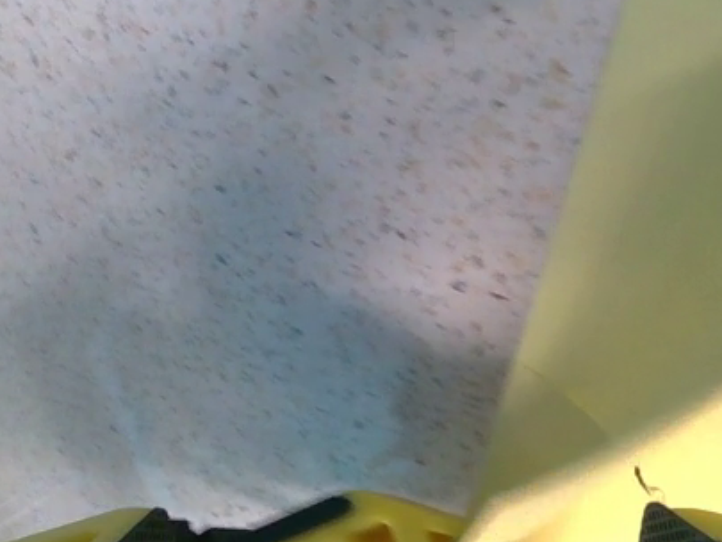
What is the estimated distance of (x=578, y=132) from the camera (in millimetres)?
149

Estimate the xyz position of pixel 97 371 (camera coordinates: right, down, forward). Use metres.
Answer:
(-0.127, 0.049, 0.344)

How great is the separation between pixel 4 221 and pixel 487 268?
27.2cm

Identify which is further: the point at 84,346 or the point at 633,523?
the point at 84,346

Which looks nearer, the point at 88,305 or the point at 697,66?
the point at 697,66

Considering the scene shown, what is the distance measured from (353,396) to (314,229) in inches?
2.23

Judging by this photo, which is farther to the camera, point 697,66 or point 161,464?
point 161,464

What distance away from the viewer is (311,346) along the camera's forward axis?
0.23m

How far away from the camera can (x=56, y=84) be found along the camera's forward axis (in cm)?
27.8

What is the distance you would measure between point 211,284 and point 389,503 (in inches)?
4.77

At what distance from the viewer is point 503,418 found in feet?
0.62

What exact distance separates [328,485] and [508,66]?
0.539 ft

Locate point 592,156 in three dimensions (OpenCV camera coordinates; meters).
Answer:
(0.050, -0.025, 0.149)

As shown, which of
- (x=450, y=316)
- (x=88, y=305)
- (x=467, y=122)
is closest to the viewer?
(x=467, y=122)

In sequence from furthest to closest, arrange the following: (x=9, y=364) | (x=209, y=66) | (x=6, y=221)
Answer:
(x=9, y=364) > (x=6, y=221) > (x=209, y=66)

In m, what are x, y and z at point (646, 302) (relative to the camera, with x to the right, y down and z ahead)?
(0.063, 0.007, 0.152)

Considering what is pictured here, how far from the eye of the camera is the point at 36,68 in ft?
0.93

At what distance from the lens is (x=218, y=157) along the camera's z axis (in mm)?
230

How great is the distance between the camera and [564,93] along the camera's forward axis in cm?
14.8

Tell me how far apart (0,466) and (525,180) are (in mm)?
477

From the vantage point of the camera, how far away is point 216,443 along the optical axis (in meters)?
0.29

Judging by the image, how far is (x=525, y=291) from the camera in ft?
0.56
